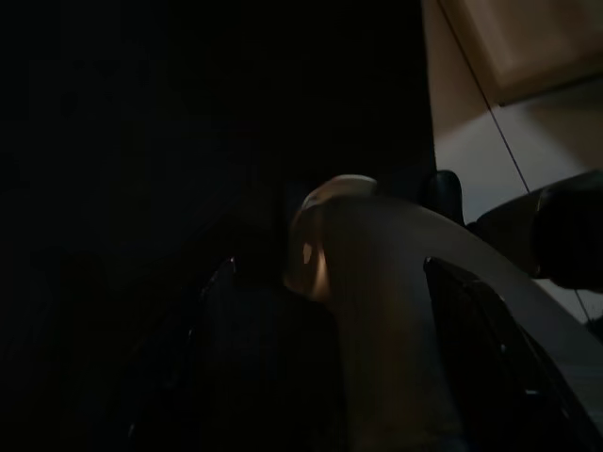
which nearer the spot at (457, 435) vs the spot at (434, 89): spot at (457, 435)
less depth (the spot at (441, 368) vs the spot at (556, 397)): spot at (556, 397)
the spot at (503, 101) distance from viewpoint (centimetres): 61.4
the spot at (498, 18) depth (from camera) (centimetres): 56.0
